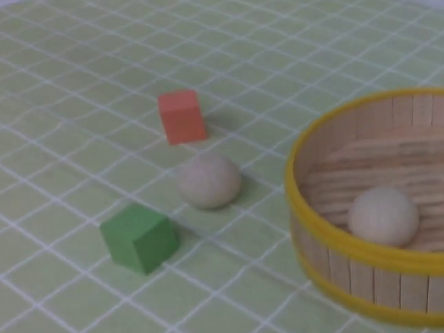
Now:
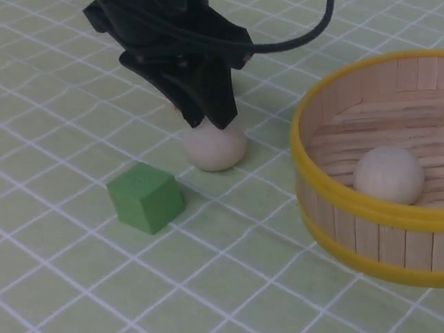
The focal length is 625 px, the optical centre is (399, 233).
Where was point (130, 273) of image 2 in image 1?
[122, 315]
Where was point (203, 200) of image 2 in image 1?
[197, 239]
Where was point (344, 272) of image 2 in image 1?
[339, 313]
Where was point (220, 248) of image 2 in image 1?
[214, 288]
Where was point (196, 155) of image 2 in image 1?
[190, 192]
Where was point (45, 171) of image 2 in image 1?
[39, 209]
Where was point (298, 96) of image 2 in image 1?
[294, 131]
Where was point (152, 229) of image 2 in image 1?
[146, 270]
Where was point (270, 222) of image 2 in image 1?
[264, 260]
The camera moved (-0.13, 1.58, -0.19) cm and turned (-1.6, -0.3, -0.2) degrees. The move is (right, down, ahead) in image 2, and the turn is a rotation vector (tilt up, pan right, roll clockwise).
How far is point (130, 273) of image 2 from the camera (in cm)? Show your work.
In image 1: (122, 315)
Lens distortion: small
With the camera's turn undone = (122, 315) rotated by (1.6, 0.3, 0.2) degrees = (127, 296)
Disparity in y = 296 - 273 = 23 px
Pixels from centre = 296 - 233 = 63 px
Depth = (focal length × move down - pixels from centre × move ahead) / disparity = (625 × 1.58 - 63 × (-0.19)) / 23 = (987.5 - (-11.97)) / 23 = 999.47 / 23 = 43.5 cm
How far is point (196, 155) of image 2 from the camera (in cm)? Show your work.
In image 1: (190, 192)
Lens distortion: small
With the camera's turn undone = (190, 192) rotated by (1.6, 0.3, 0.2) degrees = (193, 174)
Disparity in y = 174 - 155 = 19 px
Pixels from centre = 174 - 233 = -59 px
Depth = (focal length × move down - pixels from centre × move ahead) / disparity = (625 × 1.58 - (-59) × (-0.19)) / 19 = (987.5 - 11.21) / 19 = 976.29 / 19 = 51.4 cm
